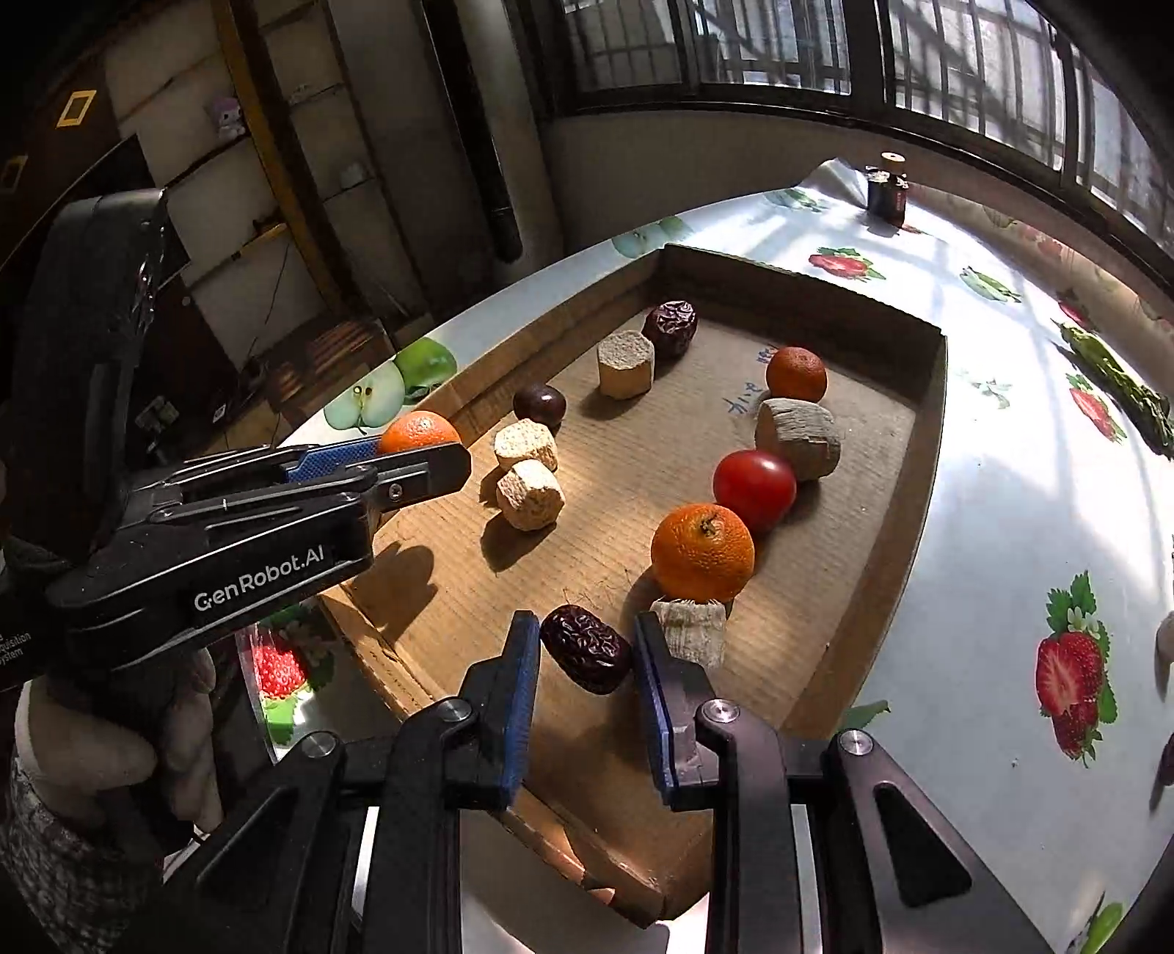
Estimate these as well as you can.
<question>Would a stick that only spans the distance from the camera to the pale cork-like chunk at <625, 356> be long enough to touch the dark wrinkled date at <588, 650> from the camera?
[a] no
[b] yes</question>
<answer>[b] yes</answer>
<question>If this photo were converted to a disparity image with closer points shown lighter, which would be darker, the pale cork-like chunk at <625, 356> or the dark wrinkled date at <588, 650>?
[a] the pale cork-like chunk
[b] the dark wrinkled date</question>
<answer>[a] the pale cork-like chunk</answer>
